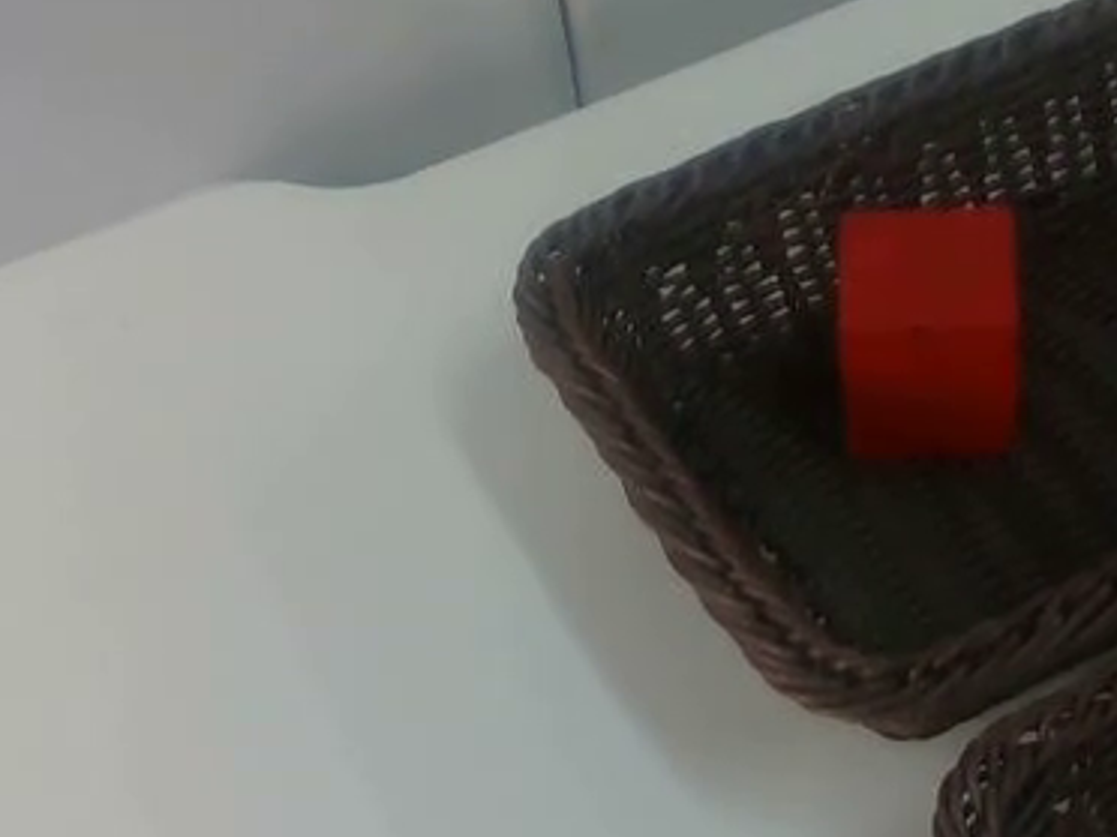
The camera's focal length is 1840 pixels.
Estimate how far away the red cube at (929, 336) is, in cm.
50.7
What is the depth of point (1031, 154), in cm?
56.9
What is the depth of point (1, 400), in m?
0.577
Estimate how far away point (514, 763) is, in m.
0.504
